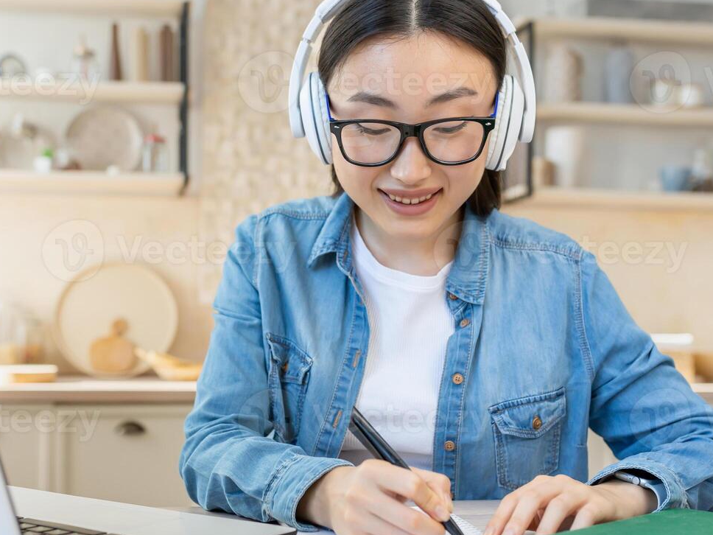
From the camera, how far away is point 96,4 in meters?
3.17

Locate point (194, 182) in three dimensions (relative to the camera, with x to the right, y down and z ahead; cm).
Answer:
(-57, -30, 333)

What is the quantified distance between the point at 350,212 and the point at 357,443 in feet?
1.14

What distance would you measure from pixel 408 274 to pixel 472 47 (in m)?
0.34

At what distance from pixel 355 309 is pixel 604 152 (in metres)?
2.49

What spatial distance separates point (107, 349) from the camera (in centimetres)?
307

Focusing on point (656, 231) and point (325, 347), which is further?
point (656, 231)

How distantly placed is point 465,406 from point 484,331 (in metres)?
0.11

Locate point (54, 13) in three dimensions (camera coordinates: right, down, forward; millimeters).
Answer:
(-1049, -883, 3255)

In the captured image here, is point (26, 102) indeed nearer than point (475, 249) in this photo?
No

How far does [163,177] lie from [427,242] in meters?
1.81

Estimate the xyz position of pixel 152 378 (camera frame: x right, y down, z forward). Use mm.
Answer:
(-674, 366, 3091)

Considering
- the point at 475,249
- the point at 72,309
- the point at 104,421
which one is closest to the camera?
the point at 475,249

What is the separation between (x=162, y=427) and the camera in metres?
2.68

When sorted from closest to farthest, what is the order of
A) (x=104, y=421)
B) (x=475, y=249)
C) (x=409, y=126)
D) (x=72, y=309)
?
(x=409, y=126) → (x=475, y=249) → (x=104, y=421) → (x=72, y=309)

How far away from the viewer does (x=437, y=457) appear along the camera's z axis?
1.31 meters

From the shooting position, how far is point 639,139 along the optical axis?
3.63m

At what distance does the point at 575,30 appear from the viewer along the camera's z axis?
3.44 m

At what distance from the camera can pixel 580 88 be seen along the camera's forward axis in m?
3.45

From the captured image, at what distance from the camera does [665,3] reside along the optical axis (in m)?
3.63

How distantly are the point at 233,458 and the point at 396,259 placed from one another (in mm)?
460

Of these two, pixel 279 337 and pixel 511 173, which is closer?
pixel 279 337

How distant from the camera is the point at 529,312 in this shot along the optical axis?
138cm
